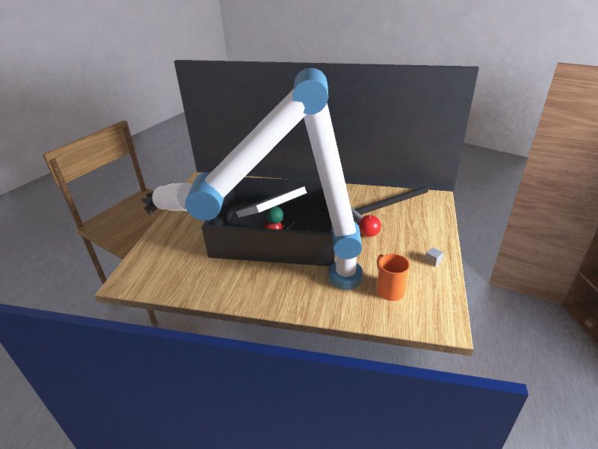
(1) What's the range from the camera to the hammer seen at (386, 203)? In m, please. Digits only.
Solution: 1.53
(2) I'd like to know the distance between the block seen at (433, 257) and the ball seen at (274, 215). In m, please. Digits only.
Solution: 0.49
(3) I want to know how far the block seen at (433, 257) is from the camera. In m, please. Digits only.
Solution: 1.27
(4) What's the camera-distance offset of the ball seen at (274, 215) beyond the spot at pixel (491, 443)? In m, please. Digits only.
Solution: 0.54
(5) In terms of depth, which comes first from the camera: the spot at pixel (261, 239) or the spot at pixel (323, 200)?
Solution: spot at pixel (261, 239)
